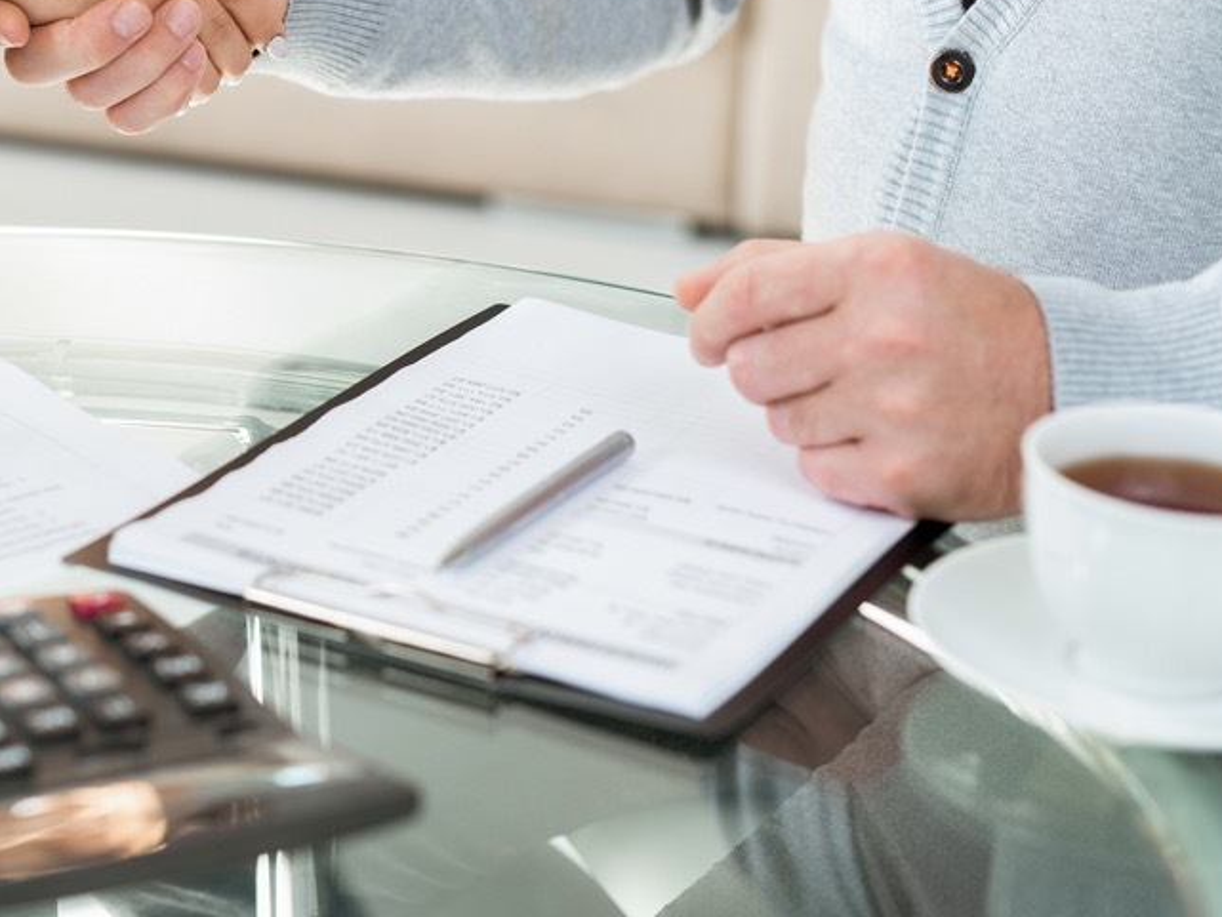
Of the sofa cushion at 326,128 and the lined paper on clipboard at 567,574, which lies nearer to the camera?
The lined paper on clipboard is the nearer one.

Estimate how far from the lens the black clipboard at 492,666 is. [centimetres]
Approximately 110.1 cm.

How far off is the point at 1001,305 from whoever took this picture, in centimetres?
121.4 cm.

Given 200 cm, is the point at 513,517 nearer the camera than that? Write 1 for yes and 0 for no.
1

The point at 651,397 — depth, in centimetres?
Somewhere near 128.3 cm.

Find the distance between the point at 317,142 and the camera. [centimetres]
295.5 cm from the camera.

